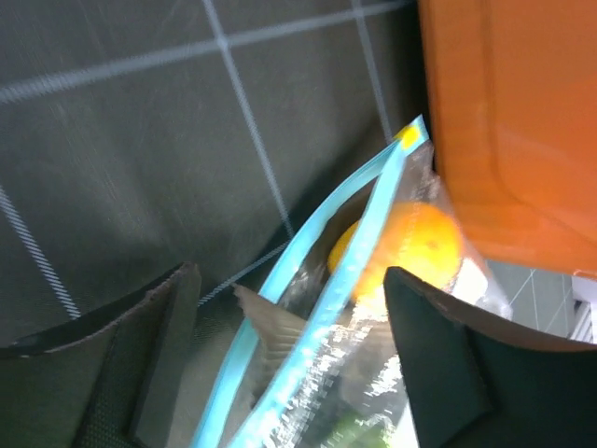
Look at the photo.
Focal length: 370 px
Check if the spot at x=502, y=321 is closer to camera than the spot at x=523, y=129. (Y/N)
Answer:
Y
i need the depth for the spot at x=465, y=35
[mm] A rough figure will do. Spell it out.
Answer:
Two hundred twenty-one millimetres
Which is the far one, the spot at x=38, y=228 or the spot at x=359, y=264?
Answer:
The spot at x=359, y=264
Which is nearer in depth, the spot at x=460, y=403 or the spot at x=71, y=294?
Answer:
The spot at x=460, y=403
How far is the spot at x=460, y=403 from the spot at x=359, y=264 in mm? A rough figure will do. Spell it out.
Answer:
Eighty-nine millimetres
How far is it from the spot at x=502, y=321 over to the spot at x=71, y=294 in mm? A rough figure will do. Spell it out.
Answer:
One hundred forty-six millimetres
